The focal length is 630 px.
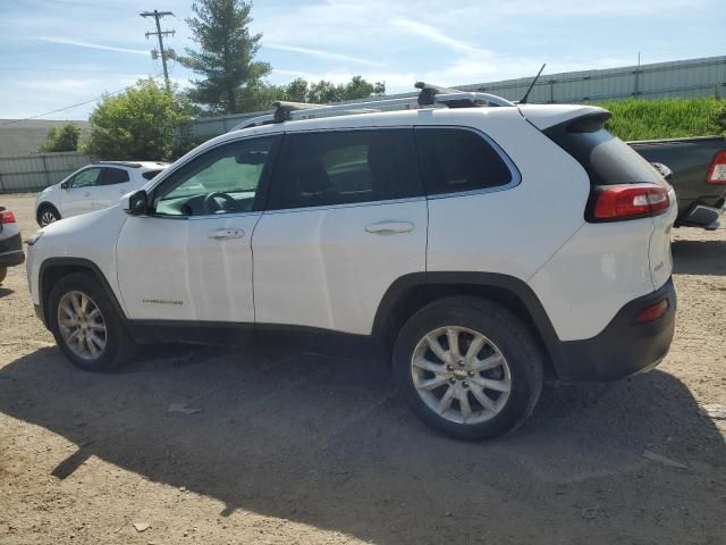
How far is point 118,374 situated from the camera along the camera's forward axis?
4.92m

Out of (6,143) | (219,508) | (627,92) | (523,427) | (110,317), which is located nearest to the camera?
(219,508)

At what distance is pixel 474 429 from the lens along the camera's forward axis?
137 inches

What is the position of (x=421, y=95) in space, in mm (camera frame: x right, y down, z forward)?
(366, -1105, 3930)

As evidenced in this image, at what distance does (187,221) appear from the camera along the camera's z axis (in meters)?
4.30

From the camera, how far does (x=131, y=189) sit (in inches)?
510

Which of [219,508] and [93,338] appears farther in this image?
[93,338]

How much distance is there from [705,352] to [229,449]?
348 centimetres

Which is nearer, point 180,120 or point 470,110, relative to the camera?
point 470,110

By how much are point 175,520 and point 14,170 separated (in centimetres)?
4050

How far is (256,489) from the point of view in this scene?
10.6ft

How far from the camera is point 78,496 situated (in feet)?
10.7

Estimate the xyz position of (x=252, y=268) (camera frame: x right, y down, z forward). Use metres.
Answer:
(-0.71, -0.03, 4.00)

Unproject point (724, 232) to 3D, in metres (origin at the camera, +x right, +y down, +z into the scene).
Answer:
(5.24, -0.58, 9.10)

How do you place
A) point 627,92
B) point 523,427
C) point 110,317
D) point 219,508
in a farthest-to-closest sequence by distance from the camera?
1. point 627,92
2. point 110,317
3. point 523,427
4. point 219,508

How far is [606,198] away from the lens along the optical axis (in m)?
3.09

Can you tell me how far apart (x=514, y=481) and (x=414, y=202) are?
5.10ft

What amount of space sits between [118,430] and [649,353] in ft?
10.4

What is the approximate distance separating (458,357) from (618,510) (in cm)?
109

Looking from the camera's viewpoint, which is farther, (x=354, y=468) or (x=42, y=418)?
(x=42, y=418)

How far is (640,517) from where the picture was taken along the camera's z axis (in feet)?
9.18

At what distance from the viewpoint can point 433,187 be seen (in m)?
3.49

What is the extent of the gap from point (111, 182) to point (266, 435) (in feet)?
35.7
